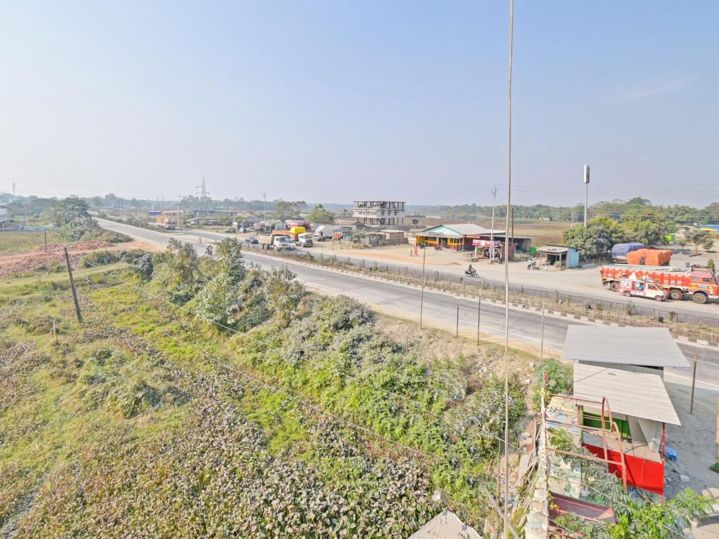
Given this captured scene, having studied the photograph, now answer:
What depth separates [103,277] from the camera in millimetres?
39322

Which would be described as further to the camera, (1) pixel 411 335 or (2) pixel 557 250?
(2) pixel 557 250

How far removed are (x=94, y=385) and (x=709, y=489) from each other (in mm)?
21518

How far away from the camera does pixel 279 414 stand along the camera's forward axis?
599 inches

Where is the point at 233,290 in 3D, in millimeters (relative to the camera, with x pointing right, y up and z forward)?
(-8365, -1389, 26037)

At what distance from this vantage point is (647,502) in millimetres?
6850

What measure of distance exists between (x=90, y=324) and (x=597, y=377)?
93.7 ft

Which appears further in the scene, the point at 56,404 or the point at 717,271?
the point at 717,271

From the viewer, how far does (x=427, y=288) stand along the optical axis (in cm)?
2889

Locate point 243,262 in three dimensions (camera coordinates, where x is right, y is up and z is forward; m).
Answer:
(-8.71, 0.50, 29.36)

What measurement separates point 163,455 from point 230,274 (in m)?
15.0

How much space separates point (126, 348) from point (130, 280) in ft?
63.8

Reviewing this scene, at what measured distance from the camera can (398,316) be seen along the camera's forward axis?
72.0 feet

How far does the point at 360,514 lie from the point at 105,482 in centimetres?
771

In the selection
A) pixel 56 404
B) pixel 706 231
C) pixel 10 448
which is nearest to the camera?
pixel 10 448

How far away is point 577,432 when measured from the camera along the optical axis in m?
8.88

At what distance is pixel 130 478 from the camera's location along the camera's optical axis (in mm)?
11797

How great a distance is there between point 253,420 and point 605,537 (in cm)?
1204

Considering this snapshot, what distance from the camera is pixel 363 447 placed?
12897 millimetres

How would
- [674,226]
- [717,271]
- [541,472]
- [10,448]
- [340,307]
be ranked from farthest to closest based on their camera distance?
[674,226]
[717,271]
[340,307]
[10,448]
[541,472]

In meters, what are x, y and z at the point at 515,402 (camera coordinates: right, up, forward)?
(5.25, -4.47, 12.79)

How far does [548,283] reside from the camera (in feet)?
103
